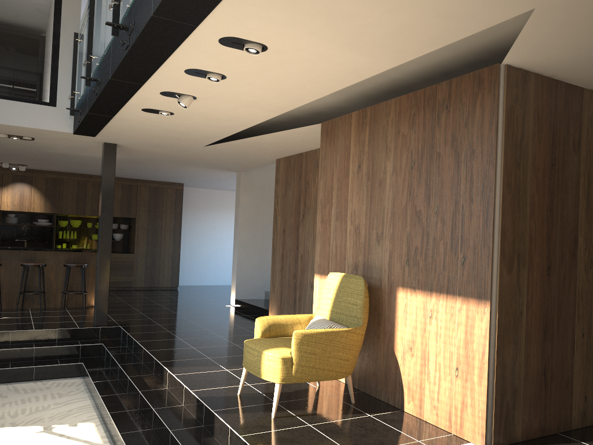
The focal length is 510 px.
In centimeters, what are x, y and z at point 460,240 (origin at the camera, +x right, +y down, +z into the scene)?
(122, 8, 384)

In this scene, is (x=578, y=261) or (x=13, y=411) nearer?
(x=578, y=261)

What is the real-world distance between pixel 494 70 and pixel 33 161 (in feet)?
30.5

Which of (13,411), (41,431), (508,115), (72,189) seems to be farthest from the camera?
(72,189)

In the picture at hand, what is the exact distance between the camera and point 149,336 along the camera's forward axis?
6.88 metres

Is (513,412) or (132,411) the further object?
(132,411)

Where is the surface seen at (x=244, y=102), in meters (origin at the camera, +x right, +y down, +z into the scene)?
(-0.50, -1.23, 4.99)

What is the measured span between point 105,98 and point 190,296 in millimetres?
7188

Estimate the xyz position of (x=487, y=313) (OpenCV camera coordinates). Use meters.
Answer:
(1.34, 0.59, 3.58)

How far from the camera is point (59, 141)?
7.68m

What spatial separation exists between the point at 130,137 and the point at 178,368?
3412 mm

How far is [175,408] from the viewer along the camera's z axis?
464 centimetres

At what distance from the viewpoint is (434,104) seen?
415 cm

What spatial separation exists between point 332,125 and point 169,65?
202cm

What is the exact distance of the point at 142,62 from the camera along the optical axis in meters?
3.88

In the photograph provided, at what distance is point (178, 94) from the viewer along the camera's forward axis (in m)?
4.80

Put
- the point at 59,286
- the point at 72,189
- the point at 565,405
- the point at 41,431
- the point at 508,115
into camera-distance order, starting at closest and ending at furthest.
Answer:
the point at 508,115, the point at 565,405, the point at 41,431, the point at 59,286, the point at 72,189

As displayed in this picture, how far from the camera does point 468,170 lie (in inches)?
150

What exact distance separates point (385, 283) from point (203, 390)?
1.89 m

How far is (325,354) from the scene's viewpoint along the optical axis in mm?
4136

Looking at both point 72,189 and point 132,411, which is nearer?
point 132,411

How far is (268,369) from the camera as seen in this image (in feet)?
13.3

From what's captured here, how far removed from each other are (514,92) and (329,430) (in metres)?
2.78
